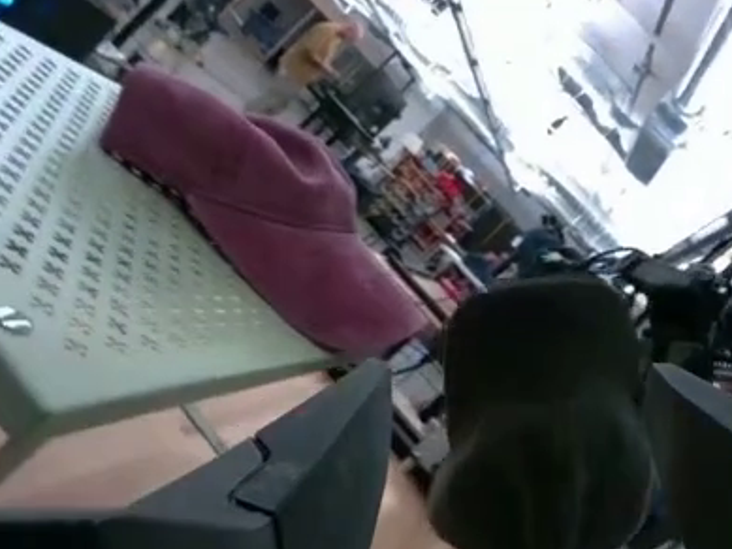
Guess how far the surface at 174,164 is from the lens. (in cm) 33.6
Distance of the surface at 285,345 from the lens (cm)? 30.8
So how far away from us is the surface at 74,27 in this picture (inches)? 128.7
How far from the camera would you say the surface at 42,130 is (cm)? 29.3
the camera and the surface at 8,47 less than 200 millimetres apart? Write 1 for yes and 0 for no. 0
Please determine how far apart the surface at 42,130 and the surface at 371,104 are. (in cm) 494.0
